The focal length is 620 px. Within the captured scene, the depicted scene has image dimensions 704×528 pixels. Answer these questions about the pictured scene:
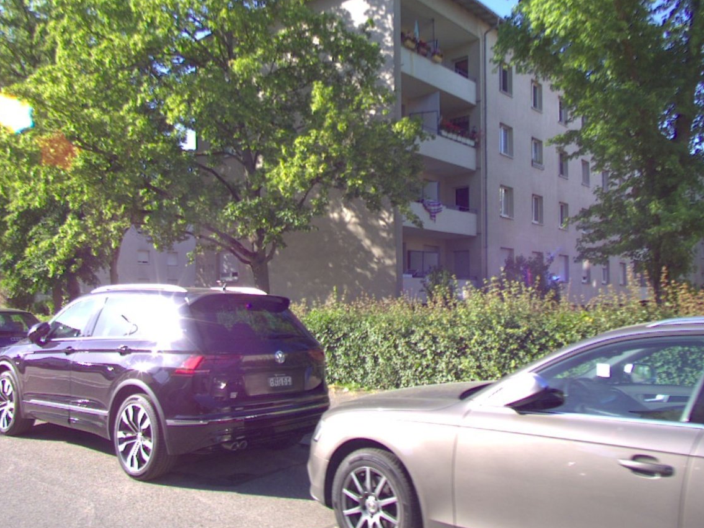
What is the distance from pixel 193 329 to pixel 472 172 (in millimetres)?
23212

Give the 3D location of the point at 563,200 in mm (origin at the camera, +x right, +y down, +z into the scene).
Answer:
(11310, -3272, 33581)

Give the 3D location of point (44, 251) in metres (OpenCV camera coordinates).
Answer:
(-12.44, -0.48, 24.75)

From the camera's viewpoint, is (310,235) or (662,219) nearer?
(662,219)

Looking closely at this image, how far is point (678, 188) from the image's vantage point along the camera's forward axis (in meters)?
16.9

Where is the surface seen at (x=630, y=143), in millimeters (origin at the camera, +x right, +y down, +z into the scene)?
(7267, -3061, 16473)

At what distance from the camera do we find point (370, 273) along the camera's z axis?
22.4 m

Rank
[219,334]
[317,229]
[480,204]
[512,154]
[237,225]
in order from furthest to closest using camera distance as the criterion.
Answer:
1. [512,154]
2. [480,204]
3. [317,229]
4. [237,225]
5. [219,334]

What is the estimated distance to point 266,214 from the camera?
18.2 metres

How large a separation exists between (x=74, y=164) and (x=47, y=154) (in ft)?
8.13

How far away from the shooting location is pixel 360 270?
22.7 metres

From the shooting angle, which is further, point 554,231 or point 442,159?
point 554,231

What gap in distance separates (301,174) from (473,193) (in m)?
14.6

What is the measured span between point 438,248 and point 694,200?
1179 centimetres

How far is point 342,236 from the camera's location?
76.6 ft

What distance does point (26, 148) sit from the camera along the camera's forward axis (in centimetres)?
1469

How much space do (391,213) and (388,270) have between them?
6.34 ft

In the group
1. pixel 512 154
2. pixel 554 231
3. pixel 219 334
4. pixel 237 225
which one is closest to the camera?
pixel 219 334

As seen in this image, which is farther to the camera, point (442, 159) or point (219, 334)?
point (442, 159)

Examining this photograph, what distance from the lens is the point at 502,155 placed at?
28.4 meters

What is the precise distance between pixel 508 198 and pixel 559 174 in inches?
227

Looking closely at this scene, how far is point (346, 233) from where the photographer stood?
23.2 meters

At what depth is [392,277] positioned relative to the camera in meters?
21.8
